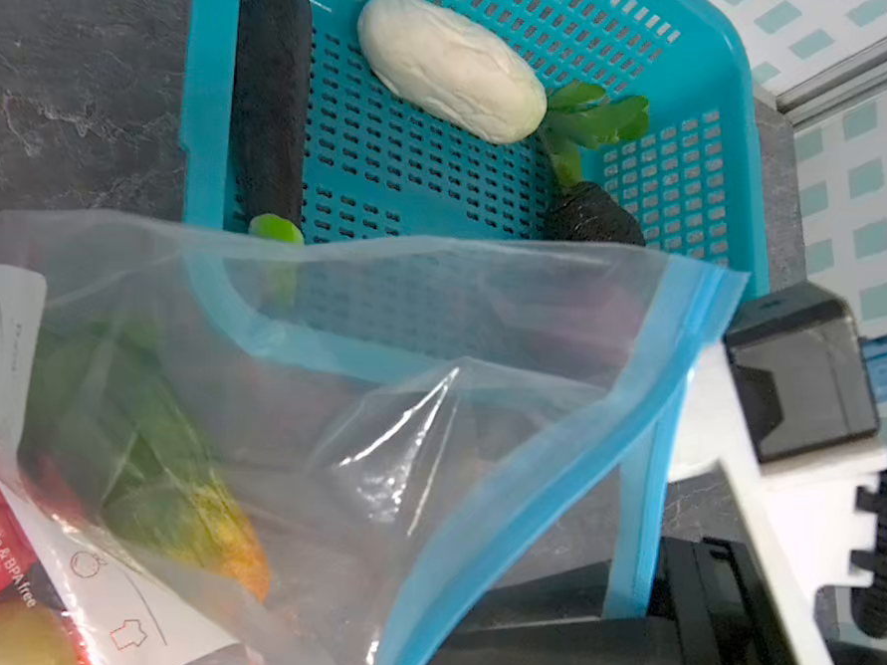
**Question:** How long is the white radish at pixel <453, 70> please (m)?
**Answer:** Looks like 0.125 m.

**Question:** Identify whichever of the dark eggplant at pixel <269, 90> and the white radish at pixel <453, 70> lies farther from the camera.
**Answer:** Looks like the white radish.

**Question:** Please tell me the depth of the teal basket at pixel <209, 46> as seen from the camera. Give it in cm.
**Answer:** About 23.2 cm from the camera.

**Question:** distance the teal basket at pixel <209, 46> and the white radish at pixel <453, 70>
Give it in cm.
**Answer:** Roughly 19.1 cm.

